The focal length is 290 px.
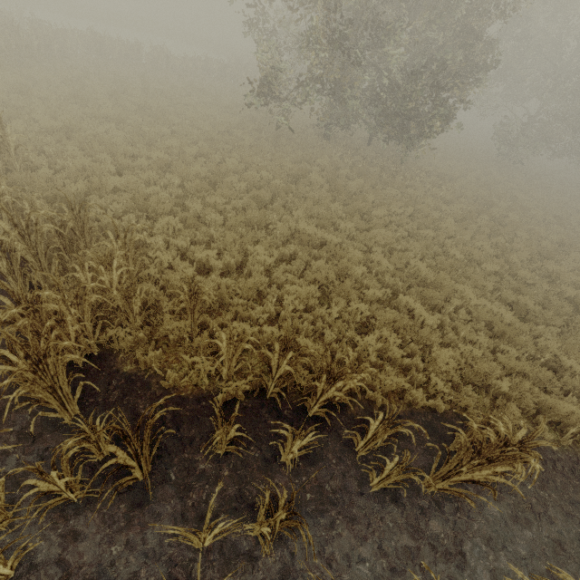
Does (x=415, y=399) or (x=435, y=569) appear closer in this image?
(x=435, y=569)

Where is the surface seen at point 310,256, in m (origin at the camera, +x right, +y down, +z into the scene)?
(0.64, -1.07, 9.14)

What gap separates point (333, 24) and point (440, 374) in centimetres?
1994

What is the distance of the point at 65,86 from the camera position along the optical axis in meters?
14.8

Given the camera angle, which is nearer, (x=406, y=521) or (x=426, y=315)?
(x=406, y=521)

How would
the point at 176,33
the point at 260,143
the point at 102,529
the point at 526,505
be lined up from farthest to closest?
the point at 176,33, the point at 260,143, the point at 526,505, the point at 102,529

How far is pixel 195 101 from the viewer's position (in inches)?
784

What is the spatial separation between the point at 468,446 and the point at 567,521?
3038mm

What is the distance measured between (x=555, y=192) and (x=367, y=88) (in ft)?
62.9

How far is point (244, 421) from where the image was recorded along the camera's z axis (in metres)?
4.91

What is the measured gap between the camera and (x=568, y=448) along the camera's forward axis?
19.7 ft

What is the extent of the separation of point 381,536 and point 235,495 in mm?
2187

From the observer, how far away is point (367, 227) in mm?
10750

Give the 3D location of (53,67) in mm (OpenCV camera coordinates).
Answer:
(-14500, -13666, 17812)

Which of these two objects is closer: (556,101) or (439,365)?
(439,365)

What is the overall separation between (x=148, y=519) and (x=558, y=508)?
263 inches

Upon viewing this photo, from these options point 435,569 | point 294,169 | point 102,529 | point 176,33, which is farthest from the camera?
point 176,33

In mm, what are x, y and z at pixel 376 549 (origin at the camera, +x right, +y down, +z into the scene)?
(1211, 3634, 4059)

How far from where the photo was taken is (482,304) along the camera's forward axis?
28.7 feet

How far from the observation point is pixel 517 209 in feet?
55.2

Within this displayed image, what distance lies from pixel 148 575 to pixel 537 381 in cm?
833

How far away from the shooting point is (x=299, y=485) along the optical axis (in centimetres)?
441
